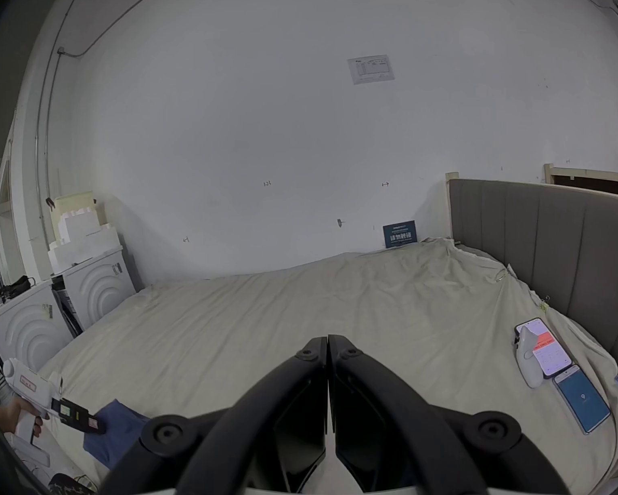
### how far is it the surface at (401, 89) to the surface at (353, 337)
~1187 mm.

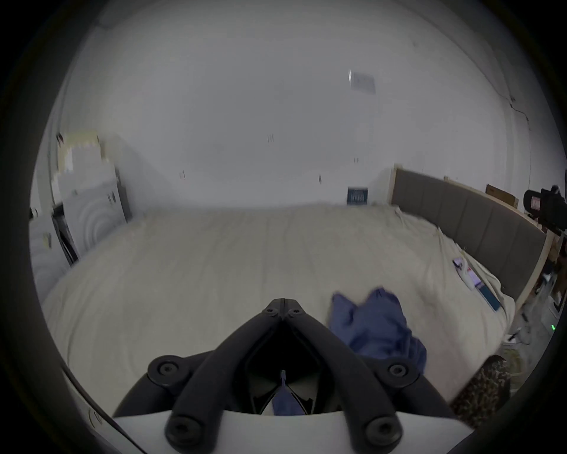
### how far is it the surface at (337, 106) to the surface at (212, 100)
~847 mm.

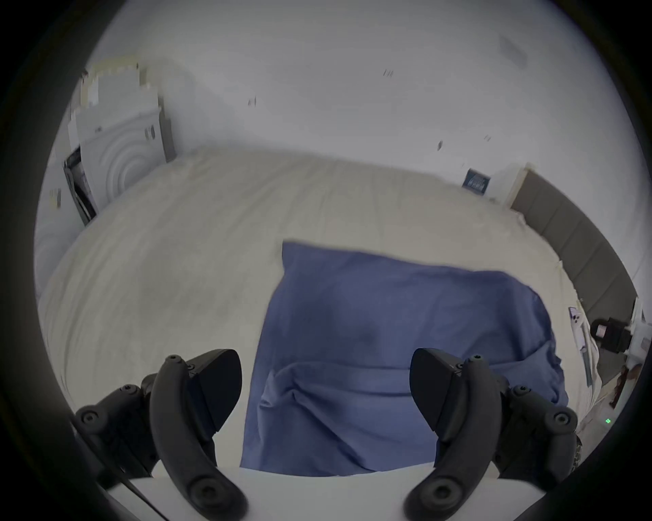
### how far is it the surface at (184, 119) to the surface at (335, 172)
~1068 mm.

